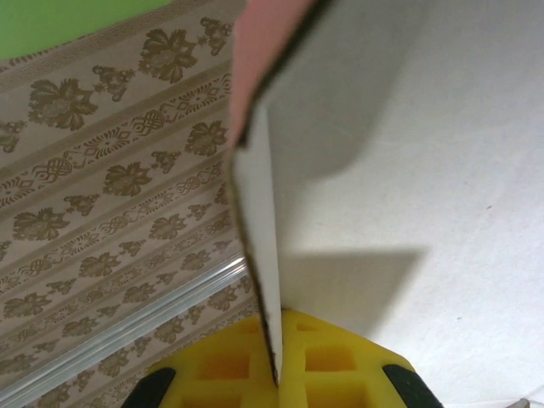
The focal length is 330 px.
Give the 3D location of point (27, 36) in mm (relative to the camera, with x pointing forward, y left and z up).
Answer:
(100, 75, 51)

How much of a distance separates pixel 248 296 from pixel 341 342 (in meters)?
0.712

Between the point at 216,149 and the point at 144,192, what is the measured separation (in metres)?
0.133

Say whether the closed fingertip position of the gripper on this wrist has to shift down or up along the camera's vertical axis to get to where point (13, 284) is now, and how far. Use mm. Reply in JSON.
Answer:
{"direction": "down", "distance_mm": 93}

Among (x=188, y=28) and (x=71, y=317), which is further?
(x=71, y=317)

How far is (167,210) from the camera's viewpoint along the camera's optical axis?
0.581 meters

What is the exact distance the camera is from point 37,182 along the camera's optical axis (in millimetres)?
427

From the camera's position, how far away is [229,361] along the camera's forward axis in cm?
7.2

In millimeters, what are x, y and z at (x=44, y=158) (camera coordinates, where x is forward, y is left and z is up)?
(410, 287, 56)

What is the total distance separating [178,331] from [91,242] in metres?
0.309

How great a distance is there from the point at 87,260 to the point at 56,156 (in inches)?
8.77

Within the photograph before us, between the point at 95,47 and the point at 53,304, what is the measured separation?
47.8 centimetres

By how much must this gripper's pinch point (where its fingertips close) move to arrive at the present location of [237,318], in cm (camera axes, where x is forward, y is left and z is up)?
(64.2, 8.3, -21.8)

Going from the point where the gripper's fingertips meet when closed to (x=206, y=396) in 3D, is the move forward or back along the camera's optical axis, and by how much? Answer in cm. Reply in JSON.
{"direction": "back", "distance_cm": 3.5}

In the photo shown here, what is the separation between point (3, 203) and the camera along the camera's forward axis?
1.389 feet

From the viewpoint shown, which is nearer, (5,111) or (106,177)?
(5,111)

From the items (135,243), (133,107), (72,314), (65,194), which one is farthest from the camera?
(72,314)

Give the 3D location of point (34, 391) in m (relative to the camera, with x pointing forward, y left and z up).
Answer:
(0.690, 0.504, -0.394)

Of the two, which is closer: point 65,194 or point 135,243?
point 65,194

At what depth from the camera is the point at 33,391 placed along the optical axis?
690 millimetres

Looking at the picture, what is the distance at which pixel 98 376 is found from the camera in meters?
0.711

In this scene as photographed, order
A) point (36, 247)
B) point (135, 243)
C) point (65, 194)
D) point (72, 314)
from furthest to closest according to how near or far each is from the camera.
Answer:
point (72, 314)
point (135, 243)
point (36, 247)
point (65, 194)

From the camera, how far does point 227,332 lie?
7.9cm

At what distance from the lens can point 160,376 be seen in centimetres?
6.1

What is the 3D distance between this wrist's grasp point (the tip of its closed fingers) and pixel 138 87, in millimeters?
398

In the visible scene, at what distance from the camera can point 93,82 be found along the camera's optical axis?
37.7 centimetres

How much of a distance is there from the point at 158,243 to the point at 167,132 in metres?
0.246
